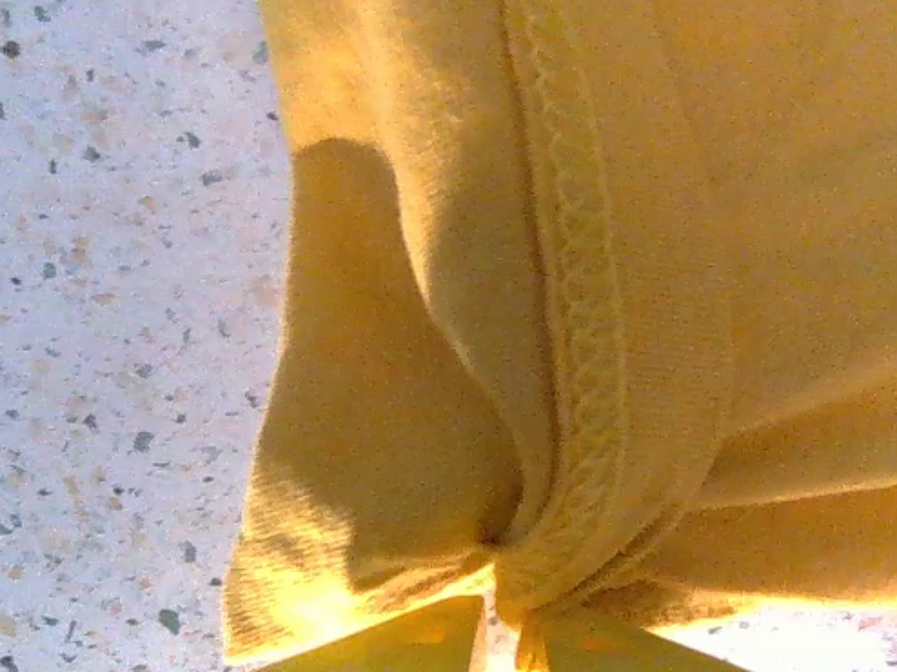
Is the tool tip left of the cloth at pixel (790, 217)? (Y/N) Y
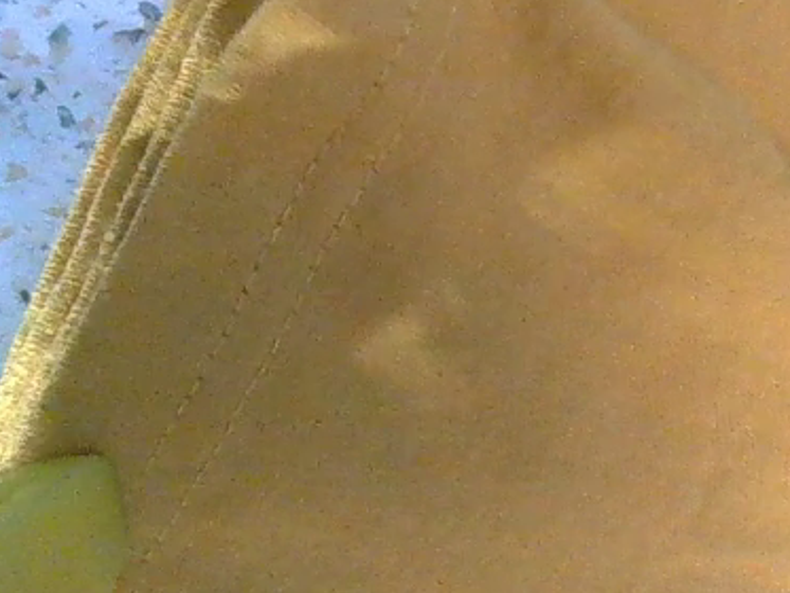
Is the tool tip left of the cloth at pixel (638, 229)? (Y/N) Y
